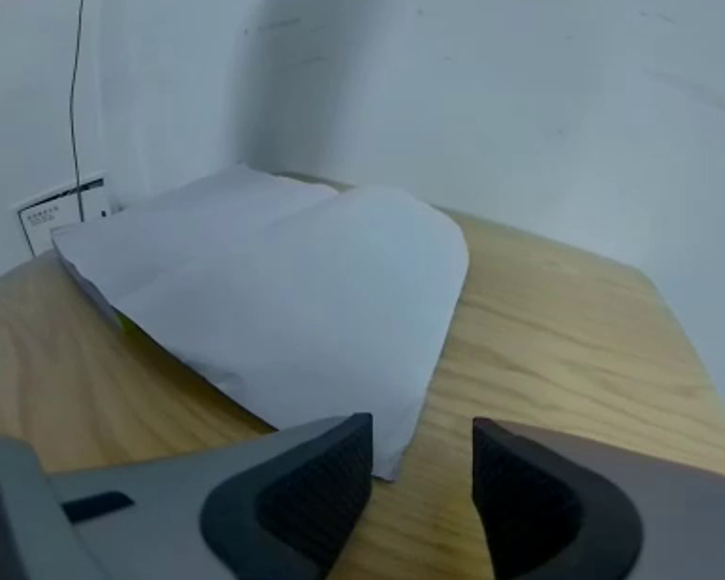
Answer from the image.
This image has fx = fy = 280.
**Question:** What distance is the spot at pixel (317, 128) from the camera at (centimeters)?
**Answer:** Around 43.7 cm.

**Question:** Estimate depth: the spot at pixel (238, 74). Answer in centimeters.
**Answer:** Around 45.9 cm.

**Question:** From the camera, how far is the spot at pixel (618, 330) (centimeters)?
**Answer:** Around 18.2 cm.

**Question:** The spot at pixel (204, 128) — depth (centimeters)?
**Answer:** Around 57.2 cm.

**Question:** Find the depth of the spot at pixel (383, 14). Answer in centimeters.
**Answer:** Around 29.4 cm.

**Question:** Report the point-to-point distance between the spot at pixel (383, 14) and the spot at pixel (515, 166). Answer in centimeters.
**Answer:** Around 28.3 cm.

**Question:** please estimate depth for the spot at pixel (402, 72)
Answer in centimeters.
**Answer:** Around 32.6 cm.

